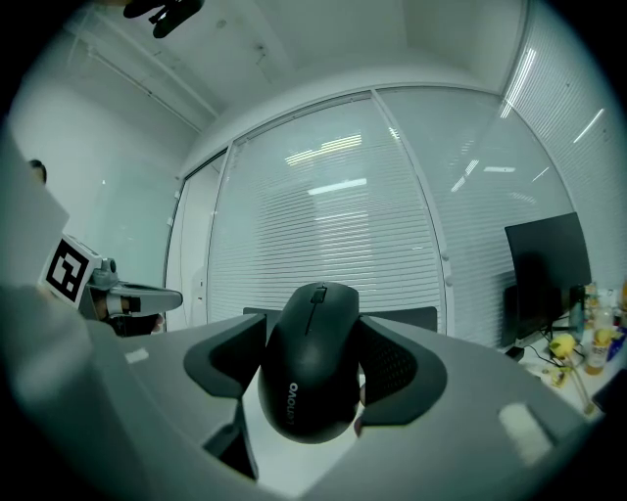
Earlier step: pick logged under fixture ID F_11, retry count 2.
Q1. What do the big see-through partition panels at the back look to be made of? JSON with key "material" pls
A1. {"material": "glass"}

Q2. What distance separates the black computer mouse near [313, 363] from the camera?
A2. About 0.074m.

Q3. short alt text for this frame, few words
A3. Gripper holding a black Lenovo mouse in an office

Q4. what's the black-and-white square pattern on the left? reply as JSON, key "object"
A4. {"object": "fiducial marker"}

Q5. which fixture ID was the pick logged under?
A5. The pick was logged under fixture ID F_11.

